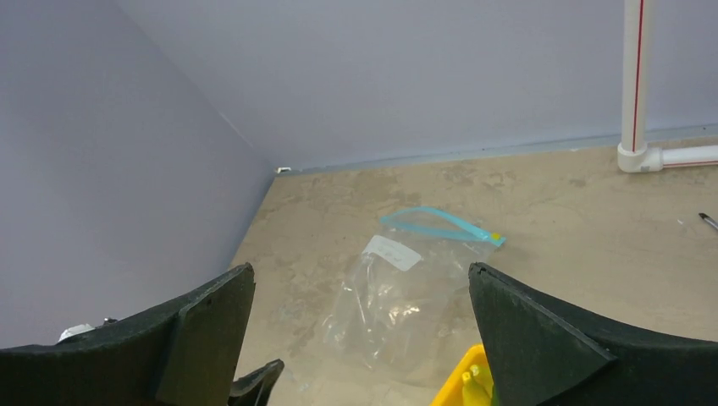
Trimming one side off the image so that the part of the yellow tray at pixel 474,359 is cut out, which side goes, the right or left? Answer: Right.
Which side of the frame, right or left, holds the yellow tray at pixel 474,359? Answer: Right.
